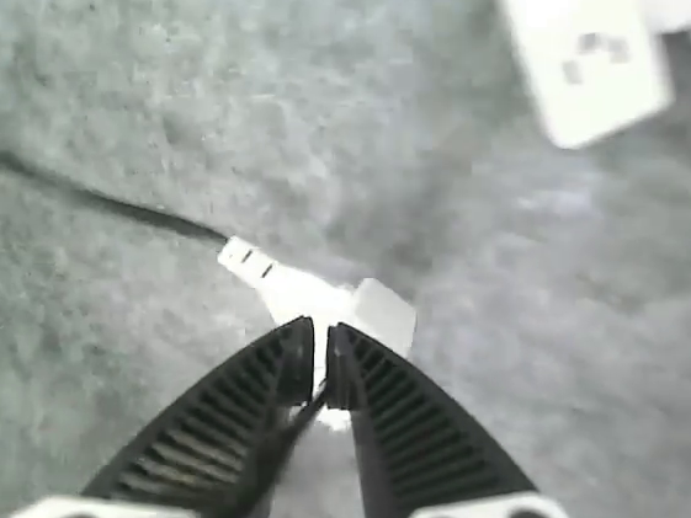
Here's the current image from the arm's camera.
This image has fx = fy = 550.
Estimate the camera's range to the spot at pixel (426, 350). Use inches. 8.1in
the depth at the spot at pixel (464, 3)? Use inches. 6.2in
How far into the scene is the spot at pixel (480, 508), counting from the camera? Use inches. 3.0in
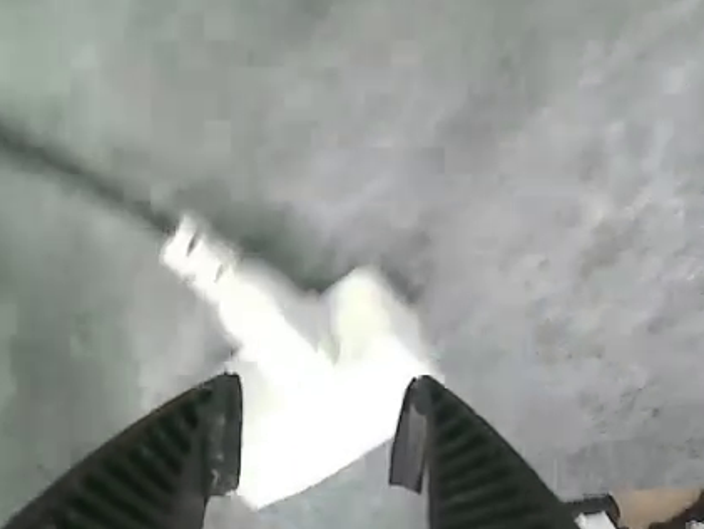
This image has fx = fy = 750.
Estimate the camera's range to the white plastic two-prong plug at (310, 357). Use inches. 6.1in
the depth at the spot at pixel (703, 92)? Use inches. 6.4in
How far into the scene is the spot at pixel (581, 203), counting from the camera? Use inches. 6.7in
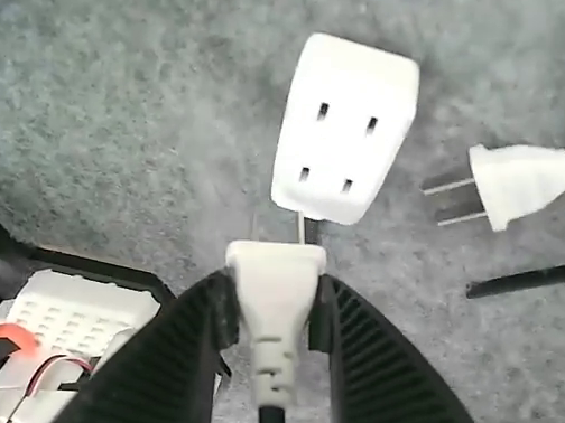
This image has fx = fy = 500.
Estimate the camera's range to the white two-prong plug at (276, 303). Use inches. 5.2in
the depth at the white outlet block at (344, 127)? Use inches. 5.1in
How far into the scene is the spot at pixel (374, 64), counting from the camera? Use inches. 5.0in
